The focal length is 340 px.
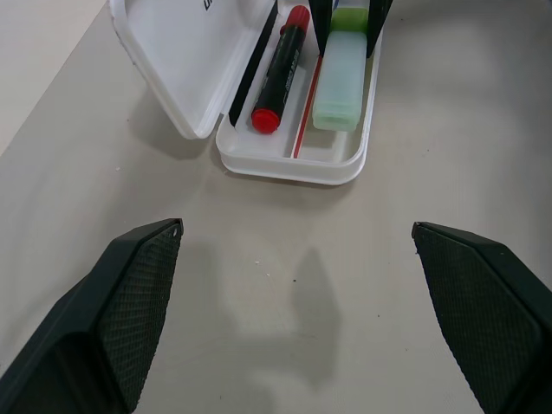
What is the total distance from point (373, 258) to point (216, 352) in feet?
0.27

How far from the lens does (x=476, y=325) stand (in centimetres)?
7.2

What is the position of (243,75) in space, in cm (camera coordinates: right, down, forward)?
(-1.9, -7.7, 19.9)

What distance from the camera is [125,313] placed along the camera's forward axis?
2.57 inches

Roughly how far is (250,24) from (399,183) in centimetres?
13.6

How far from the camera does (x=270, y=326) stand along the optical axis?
0.15 meters

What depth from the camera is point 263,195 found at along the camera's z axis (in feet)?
0.61

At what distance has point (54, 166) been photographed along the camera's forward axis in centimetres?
22.2

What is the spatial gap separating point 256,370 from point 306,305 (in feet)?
0.11

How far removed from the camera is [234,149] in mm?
188

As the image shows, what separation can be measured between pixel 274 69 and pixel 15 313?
0.625 ft

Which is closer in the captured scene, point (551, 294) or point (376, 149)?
point (551, 294)

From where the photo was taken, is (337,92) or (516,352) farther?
(337,92)

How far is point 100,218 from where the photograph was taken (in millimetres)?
194

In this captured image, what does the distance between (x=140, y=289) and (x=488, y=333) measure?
0.07 meters

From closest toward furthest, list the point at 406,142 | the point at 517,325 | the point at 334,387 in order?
the point at 517,325 → the point at 334,387 → the point at 406,142

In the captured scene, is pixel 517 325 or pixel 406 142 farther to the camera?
pixel 406 142

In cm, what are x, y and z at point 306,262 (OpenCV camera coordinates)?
(1.4, 2.6, 16.1)

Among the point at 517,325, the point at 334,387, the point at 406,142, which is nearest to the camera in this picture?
the point at 517,325

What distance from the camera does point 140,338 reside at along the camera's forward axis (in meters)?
0.07

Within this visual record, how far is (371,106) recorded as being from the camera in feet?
0.58

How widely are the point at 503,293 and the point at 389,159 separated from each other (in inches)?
4.83

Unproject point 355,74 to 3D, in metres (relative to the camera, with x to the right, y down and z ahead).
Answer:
(0.040, -0.067, 0.173)
